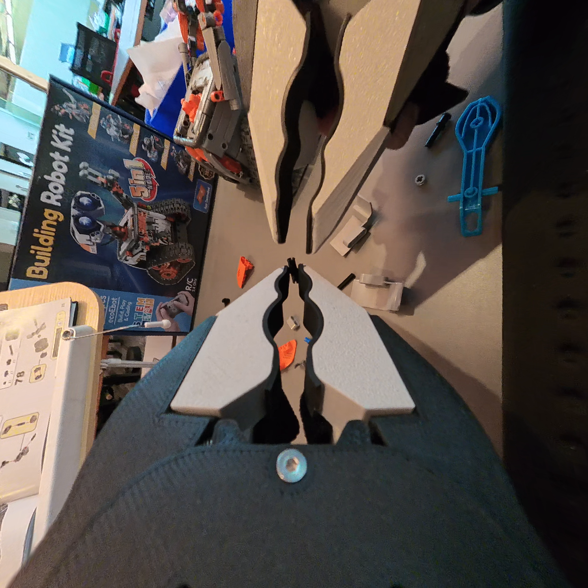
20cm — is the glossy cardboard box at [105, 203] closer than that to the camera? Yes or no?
no
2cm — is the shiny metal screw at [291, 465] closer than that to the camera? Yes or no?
no
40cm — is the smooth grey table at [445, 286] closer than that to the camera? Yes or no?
yes
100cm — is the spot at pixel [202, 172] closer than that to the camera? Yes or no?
yes
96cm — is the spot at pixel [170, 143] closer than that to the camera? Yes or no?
yes
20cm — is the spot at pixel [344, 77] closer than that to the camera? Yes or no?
yes
